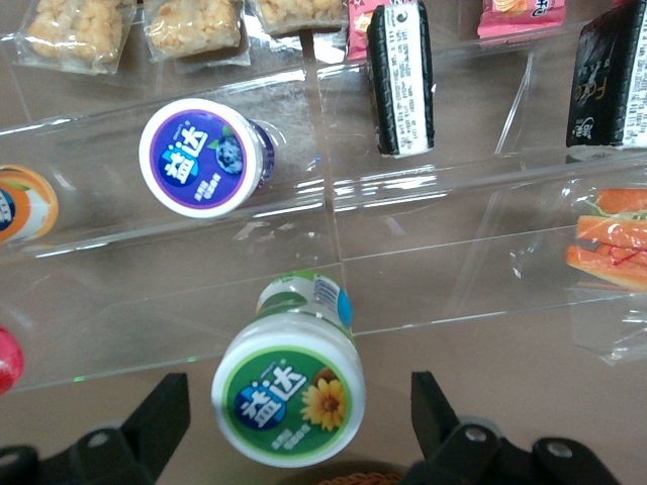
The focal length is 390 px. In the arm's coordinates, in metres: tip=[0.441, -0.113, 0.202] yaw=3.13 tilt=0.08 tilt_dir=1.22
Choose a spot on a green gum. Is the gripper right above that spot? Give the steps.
Green gum: pixel (289, 388)
Spot straight below the gripper: (303, 376)
Gap right in the image ~ -0.003 m
Gap up in the image ~ 0.007 m (as if seen from straight overhead; perspective puts the point's pixel below the landing spot)
Image right, in the arm's axes = (cos(yaw), sin(yaw)) = (cos(3.13), sin(3.13)) = (-1.000, 0.012)
Image up, in the arm's axes = (-sin(yaw), cos(yaw)) = (-0.012, -1.000)
Move = gap right * image right + gap up * image up = -0.003 * (-1.000, 0.012) + 0.007 * (-0.012, -1.000) = (0.003, -0.007) m
Target = tip + move = (0.441, -0.113) + (0.003, -0.007) = (0.444, -0.120) m
Distance to move = sqrt(0.003**2 + (-0.007)**2) = 0.008 m
Lined up (within 0.02 m)? 0.008 < 0.02, so yes
